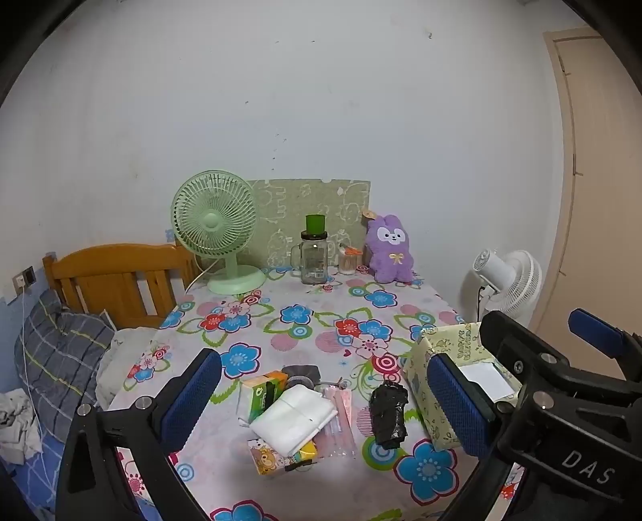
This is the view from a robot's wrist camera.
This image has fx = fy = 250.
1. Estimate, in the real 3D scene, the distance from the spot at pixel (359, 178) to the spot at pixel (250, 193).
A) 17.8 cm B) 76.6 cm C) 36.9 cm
C)
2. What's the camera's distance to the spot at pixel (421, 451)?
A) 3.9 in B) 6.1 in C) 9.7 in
C)
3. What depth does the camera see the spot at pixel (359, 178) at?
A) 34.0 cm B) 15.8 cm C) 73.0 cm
C)
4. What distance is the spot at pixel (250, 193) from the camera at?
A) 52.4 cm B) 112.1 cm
A)
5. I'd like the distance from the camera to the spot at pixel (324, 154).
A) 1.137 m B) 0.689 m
B)
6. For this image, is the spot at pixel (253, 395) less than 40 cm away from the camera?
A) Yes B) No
A)
